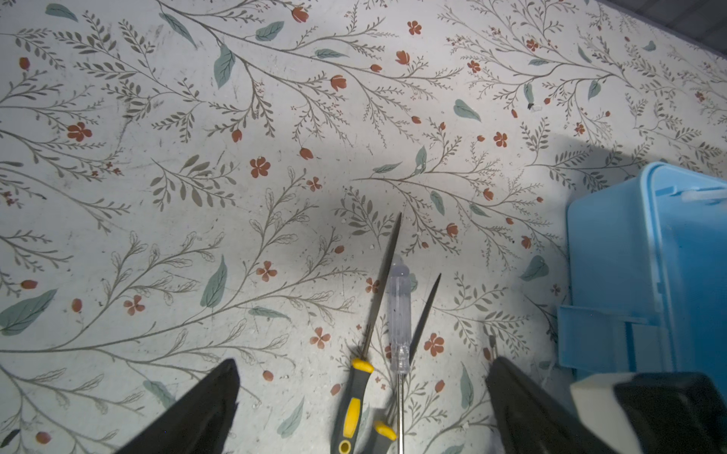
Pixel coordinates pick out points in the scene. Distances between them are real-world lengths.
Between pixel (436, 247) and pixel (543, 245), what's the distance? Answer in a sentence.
Between pixel (436, 247) and pixel (543, 245), the distance is 11.2 centimetres.
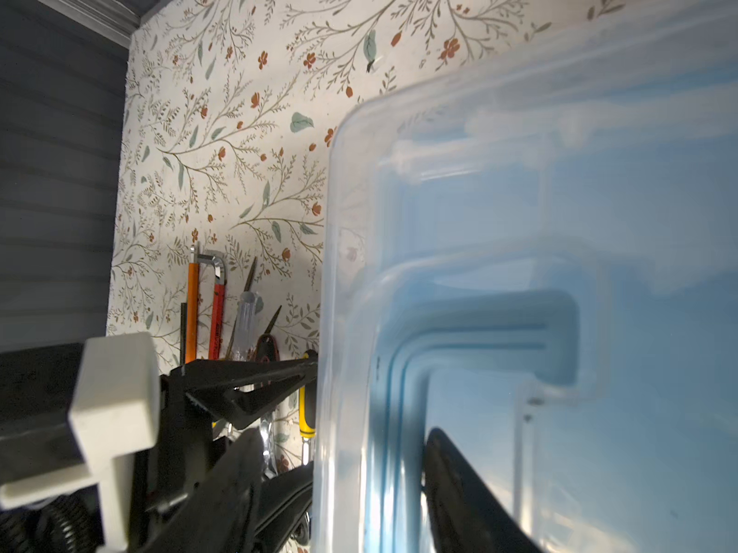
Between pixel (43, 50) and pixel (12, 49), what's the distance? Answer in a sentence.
Between pixel (43, 50) and pixel (12, 49), the distance is 3.9 centimetres.
